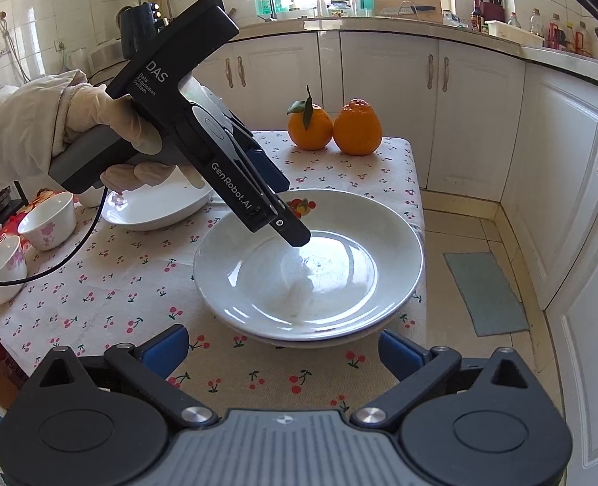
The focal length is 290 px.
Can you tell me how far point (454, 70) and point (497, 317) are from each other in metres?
0.900

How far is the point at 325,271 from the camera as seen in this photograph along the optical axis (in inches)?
9.72

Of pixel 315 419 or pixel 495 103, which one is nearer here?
pixel 315 419

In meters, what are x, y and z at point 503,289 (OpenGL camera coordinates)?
(0.748, -0.155, -0.878)

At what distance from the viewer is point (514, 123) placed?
2.942 feet

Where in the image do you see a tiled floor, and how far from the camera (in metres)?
[461,235], 1.125 metres

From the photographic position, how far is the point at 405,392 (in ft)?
0.215

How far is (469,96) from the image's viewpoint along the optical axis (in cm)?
91.0

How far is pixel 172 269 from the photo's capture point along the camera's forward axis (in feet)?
0.904

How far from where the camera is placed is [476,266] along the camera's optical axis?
980 millimetres

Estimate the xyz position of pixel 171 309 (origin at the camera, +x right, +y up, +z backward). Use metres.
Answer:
(-0.110, -0.057, -0.234)

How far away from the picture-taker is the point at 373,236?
0.858ft

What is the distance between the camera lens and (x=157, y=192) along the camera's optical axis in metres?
0.412

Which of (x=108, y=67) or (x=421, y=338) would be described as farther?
(x=108, y=67)

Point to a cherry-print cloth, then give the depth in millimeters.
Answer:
[108, 290], 254 millimeters

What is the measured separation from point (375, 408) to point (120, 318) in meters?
0.246

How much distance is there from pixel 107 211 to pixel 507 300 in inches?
44.89

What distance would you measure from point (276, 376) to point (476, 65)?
3.991 feet

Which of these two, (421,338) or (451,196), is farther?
(451,196)
